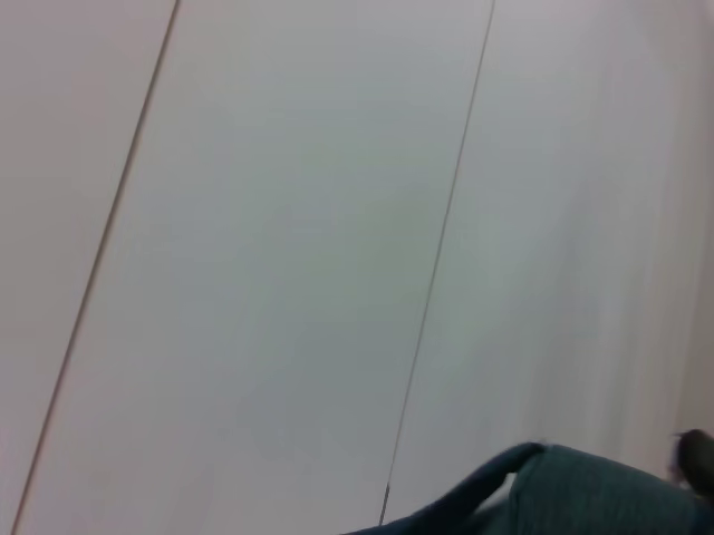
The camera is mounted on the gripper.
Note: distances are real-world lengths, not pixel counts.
### Kindly provide the distance between the point at (584, 93) and the point at (571, 178).
0.119m

### Kindly provide the distance between the point at (624, 175) and the point at (399, 20).
0.585m

### Kindly provide the distance between the point at (219, 227) and the point at (532, 265).
0.493m

### From where the camera sits, does the point at (571, 178) lie nearer than the point at (624, 175)?
yes

### What's the camera depth reading for the point at (630, 336)?
1.156m

### Which is farther away in this picture, the point at (584, 93) or the point at (219, 227)?
the point at (584, 93)

